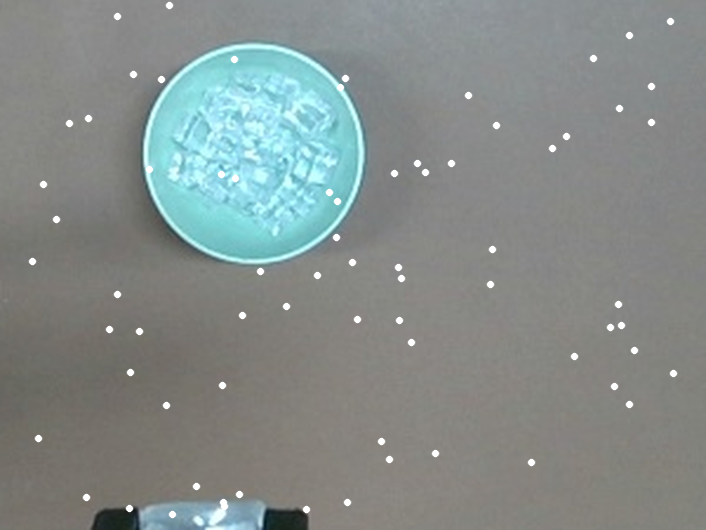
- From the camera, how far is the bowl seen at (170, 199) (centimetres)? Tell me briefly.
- It's about 57 cm away.
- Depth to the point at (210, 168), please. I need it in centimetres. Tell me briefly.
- About 58 cm.
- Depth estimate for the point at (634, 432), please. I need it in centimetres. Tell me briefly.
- Depth: 67 cm.
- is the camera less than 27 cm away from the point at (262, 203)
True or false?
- false
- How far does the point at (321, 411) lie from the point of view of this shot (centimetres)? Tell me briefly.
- Depth: 64 cm.
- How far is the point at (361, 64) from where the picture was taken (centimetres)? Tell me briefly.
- Somewhere near 60 cm.
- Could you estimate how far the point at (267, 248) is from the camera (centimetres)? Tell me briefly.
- 58 cm, roughly.
